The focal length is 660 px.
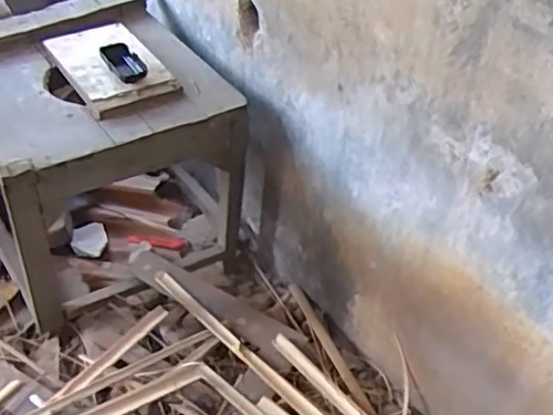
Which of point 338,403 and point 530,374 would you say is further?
point 338,403

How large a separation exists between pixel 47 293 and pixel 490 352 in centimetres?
79.5

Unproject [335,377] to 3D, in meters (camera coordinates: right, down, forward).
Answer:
(0.103, 0.299, 1.167)

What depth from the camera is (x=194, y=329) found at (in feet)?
4.128

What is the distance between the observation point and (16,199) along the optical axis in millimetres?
1000

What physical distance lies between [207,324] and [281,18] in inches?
22.02

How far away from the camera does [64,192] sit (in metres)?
1.007

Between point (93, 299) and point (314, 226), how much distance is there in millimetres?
441

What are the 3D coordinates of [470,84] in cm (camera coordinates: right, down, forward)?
(23.0, -14.6, 79.2)

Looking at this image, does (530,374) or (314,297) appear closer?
(530,374)

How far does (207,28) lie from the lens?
1.193 metres

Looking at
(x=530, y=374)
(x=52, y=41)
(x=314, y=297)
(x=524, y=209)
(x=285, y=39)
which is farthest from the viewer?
(x=314, y=297)

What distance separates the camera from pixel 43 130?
104.6cm

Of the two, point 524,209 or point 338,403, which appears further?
point 338,403

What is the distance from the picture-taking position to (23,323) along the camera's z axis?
1219 mm

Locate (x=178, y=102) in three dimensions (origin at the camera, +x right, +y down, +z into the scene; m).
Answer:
(-0.163, -0.175, 1.095)

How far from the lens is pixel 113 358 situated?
3.753 ft

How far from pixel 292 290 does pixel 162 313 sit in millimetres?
278

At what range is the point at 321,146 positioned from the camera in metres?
1.084

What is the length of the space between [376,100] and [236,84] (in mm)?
356

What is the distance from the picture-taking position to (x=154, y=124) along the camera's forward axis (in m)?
1.071

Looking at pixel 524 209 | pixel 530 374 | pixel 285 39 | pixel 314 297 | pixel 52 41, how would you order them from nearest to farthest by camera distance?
pixel 524 209, pixel 530 374, pixel 285 39, pixel 52 41, pixel 314 297

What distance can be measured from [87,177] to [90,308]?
0.342 meters
